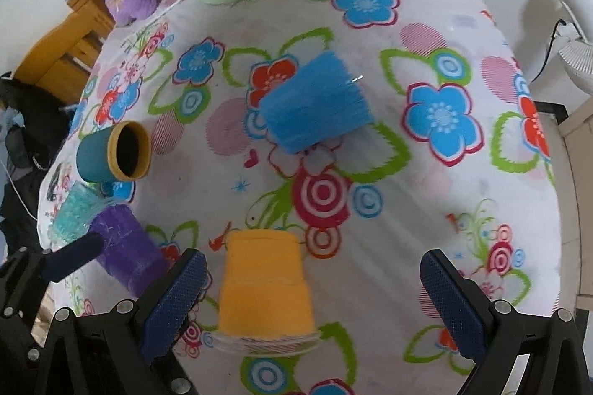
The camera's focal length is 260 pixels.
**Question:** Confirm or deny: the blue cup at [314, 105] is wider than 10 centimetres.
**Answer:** no

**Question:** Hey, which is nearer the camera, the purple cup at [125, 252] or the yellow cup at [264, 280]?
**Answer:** the yellow cup

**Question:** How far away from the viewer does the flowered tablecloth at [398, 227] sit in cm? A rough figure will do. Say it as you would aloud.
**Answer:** twenty centimetres

